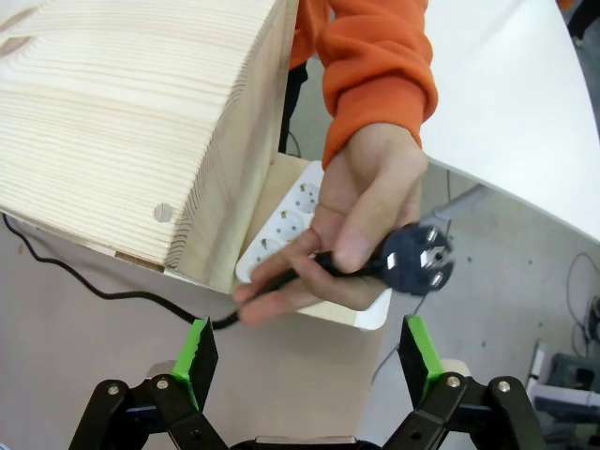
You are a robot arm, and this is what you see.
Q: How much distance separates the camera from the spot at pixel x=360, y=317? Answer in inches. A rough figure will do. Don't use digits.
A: sixteen inches
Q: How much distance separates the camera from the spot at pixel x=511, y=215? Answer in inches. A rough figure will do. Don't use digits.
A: sixty-two inches
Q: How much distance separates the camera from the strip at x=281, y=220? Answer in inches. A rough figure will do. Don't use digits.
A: sixteen inches
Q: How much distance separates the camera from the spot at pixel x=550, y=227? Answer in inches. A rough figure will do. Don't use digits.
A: sixty-three inches
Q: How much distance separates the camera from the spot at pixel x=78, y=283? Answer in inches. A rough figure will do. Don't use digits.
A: sixteen inches
